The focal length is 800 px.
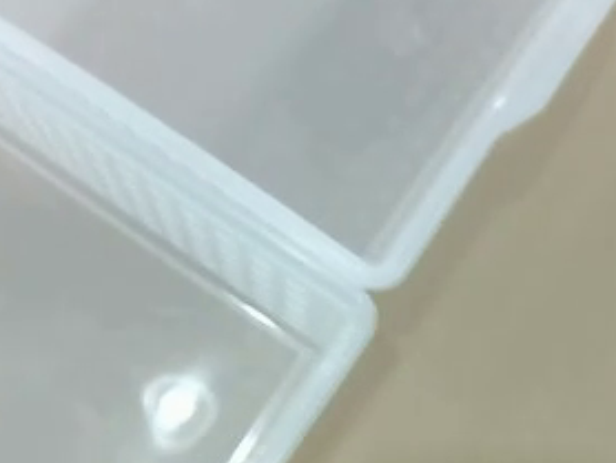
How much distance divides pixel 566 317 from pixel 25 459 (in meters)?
0.199

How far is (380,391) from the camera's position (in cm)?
27.3

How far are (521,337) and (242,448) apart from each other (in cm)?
10.6

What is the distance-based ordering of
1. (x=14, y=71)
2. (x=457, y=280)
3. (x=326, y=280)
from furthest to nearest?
(x=457, y=280)
(x=14, y=71)
(x=326, y=280)

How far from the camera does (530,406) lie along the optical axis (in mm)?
271

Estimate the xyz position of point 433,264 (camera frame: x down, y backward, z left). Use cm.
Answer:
(1.2, -28.5, -4.5)

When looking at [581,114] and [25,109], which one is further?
[581,114]

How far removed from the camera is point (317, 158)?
288 mm

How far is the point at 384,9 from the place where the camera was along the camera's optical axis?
0.305m

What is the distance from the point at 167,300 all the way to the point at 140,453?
53 mm

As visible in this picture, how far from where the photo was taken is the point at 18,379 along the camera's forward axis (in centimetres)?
26.5

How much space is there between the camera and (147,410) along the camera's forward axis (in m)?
0.263

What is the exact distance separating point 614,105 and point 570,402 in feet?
0.390

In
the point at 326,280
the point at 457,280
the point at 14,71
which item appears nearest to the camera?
the point at 326,280

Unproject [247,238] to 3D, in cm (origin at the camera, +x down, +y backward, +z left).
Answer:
(0.2, -22.7, 1.7)

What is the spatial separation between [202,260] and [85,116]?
64 millimetres

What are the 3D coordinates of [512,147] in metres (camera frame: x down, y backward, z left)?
(-0.033, -0.295, -0.076)

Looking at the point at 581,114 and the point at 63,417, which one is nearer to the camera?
the point at 63,417

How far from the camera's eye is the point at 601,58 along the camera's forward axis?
0.305 metres

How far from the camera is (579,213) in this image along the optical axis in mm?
288

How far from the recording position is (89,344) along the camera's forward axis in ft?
0.878

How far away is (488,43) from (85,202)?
6.35 inches
